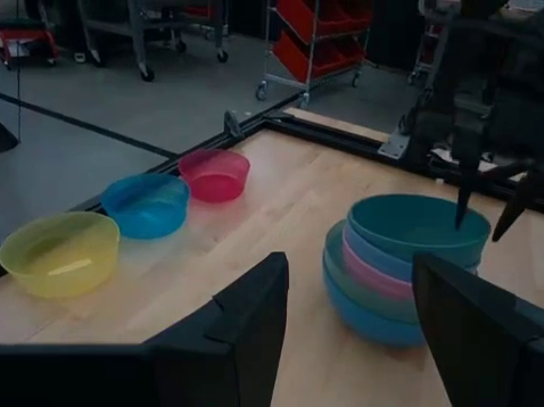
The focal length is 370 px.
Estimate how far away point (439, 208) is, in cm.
42.5
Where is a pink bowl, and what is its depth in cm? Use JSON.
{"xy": [379, 282], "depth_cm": 34.9}
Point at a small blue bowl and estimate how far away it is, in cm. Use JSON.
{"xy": [387, 332], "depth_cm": 36.1}
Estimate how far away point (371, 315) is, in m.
0.360
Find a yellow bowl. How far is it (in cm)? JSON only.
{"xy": [58, 255], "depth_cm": 45.2}
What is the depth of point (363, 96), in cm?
383.1
